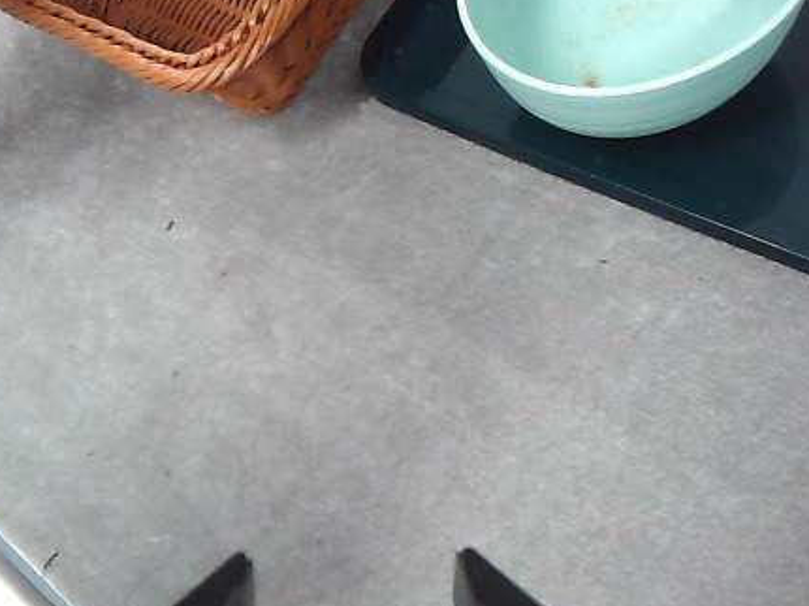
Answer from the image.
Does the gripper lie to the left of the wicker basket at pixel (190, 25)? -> no
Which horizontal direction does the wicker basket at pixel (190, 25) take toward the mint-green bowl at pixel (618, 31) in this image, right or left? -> right
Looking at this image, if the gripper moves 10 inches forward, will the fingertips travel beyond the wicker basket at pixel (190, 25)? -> no
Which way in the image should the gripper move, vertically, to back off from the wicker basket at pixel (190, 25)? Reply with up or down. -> down
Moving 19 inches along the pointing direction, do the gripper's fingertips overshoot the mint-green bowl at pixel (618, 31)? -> yes
